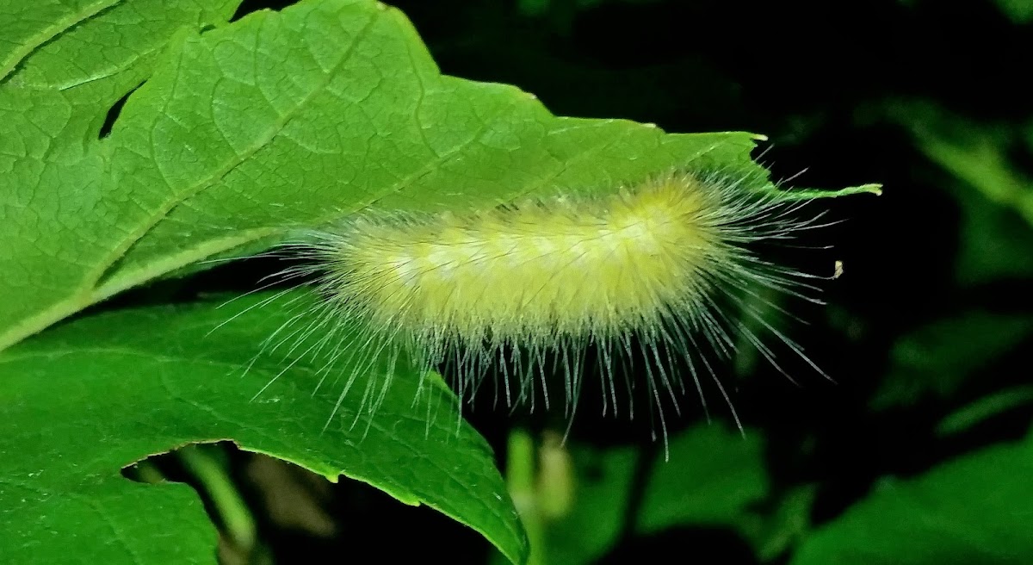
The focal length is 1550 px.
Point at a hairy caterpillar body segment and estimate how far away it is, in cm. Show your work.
Position in the image: (563, 283)
Edge pixels: (290, 275), (802, 275)
Span in pixels = 802 - 290 = 512 px
Actual span ~ 4.5 cm
Distance from the camera = focal length * actual span / span in pixels = 1550 * 4.5 / 512 = 13.6 cm
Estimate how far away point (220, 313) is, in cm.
12.8
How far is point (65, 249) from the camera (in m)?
0.119
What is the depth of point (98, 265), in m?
0.120
